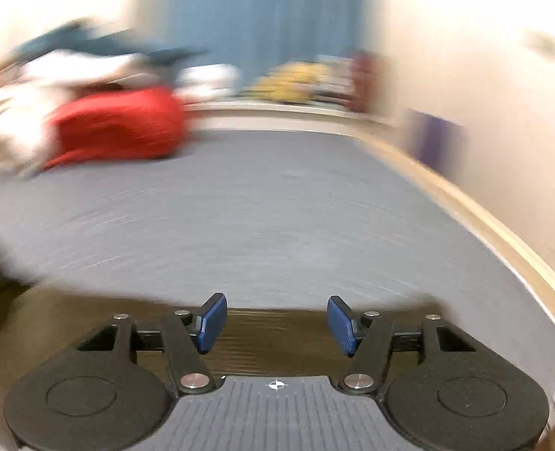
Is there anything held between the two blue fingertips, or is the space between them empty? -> The space between the blue fingertips is empty.
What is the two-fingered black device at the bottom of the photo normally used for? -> gripping and picking up objects
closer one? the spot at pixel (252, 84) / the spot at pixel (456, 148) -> spot at pixel (456, 148)
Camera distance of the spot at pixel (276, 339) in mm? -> 343
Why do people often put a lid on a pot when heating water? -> The lid keeps heat in, so the water boils sooner.
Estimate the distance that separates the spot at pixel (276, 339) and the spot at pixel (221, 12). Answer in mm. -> 2244
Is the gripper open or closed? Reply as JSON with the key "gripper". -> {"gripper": "open"}
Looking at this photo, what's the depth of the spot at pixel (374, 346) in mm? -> 73
